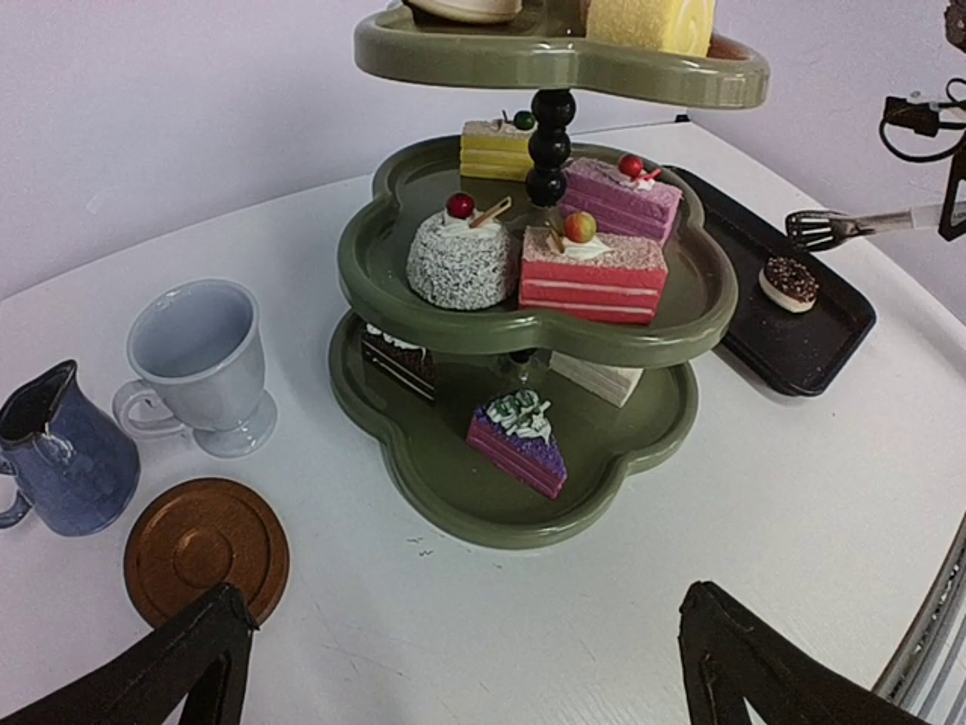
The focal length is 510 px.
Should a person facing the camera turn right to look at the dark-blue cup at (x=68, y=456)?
Yes

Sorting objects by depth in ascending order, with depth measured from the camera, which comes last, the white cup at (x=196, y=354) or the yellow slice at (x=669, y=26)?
The white cup

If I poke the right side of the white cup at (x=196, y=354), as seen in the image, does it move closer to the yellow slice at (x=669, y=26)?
No

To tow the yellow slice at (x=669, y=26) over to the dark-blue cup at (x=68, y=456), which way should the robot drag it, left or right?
Left

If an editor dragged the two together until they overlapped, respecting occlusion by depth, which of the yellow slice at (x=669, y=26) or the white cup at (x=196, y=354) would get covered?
The white cup

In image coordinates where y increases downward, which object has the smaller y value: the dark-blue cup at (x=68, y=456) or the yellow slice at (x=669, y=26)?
The yellow slice

